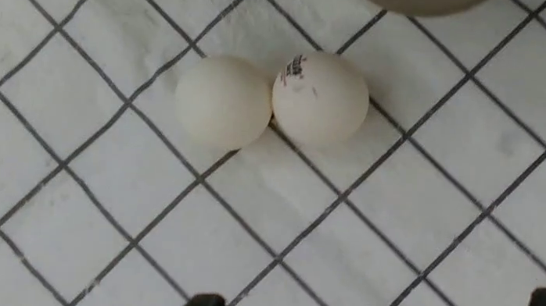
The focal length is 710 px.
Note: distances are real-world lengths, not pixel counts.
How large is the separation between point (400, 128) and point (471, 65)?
0.04 meters

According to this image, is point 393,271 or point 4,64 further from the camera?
point 4,64

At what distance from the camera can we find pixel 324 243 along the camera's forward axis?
0.30 meters

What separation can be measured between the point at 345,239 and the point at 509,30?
0.12 m

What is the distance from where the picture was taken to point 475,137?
30.1 centimetres

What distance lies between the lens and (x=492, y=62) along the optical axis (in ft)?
1.00

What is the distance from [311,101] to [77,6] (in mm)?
124

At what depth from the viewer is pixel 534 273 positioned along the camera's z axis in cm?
29.0

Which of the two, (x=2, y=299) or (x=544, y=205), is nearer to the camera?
(x=544, y=205)

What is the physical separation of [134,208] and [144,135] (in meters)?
0.03

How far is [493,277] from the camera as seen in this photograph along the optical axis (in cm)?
29.2

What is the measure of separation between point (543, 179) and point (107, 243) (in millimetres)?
189

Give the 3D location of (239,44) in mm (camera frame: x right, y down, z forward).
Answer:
(-15, -48, 319)

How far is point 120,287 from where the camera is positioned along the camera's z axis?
0.31 meters

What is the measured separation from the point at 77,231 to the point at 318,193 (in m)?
0.10

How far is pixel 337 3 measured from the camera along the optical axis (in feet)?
1.04

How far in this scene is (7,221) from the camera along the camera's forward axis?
322 mm

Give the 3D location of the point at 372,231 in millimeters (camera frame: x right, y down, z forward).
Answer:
(43, 34, 301)

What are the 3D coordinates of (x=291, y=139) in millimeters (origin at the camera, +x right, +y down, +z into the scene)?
(8, -6, 311)

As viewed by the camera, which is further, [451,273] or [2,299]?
[2,299]

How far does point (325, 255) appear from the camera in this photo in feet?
0.99
